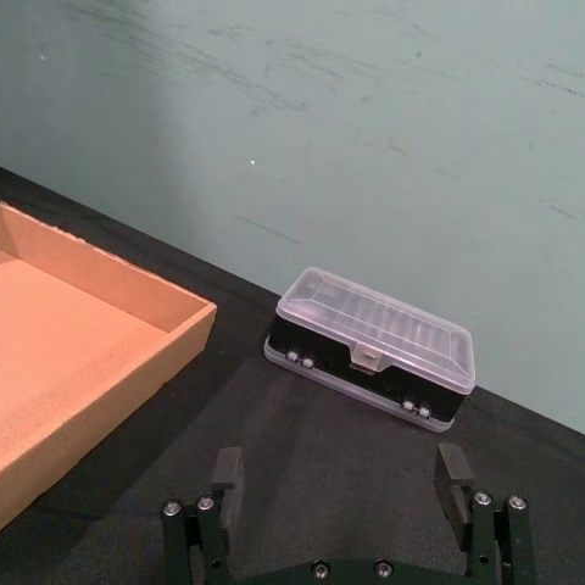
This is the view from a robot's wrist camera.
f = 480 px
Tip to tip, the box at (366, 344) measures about 15.3 centimeters.
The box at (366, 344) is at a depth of 34.8 centimeters.
